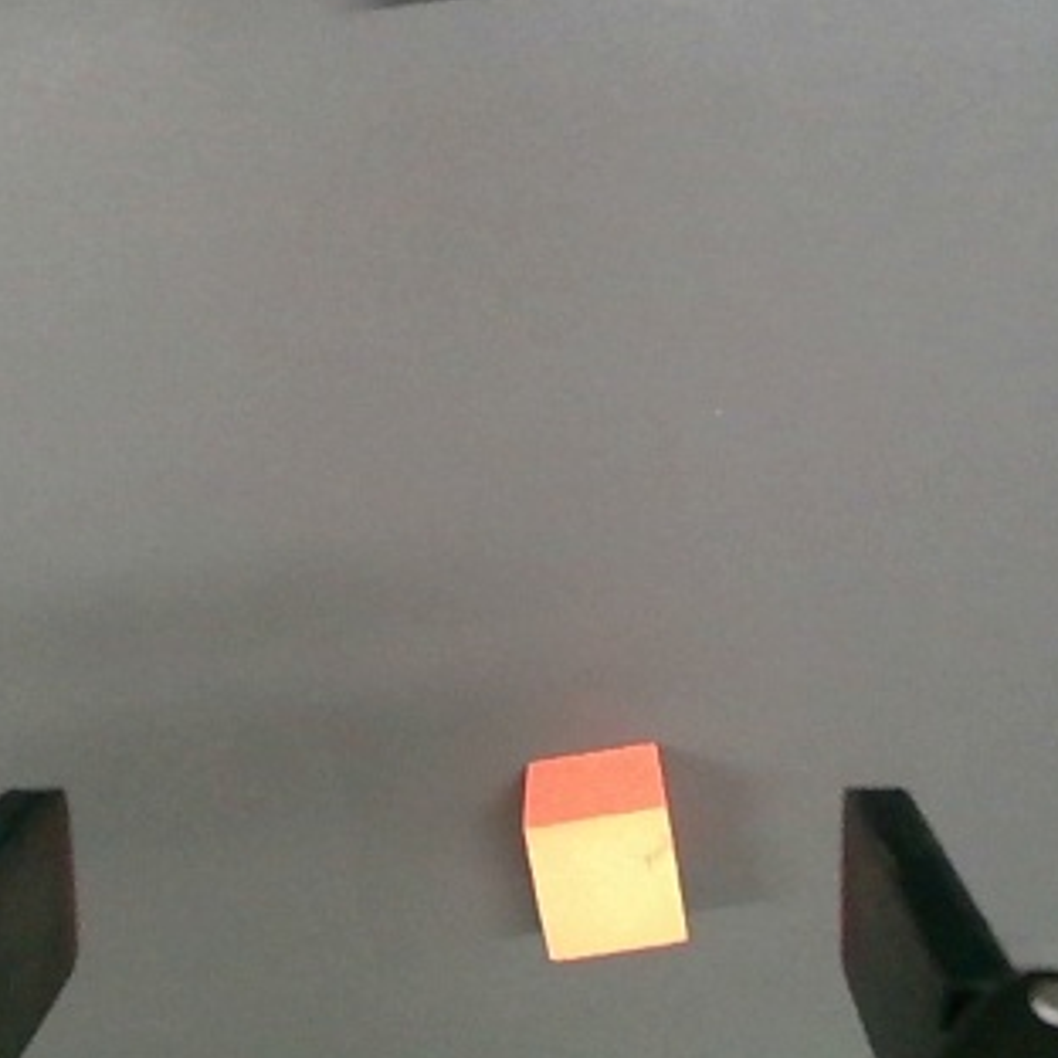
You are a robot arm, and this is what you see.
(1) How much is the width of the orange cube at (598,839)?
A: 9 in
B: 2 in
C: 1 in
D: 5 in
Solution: B
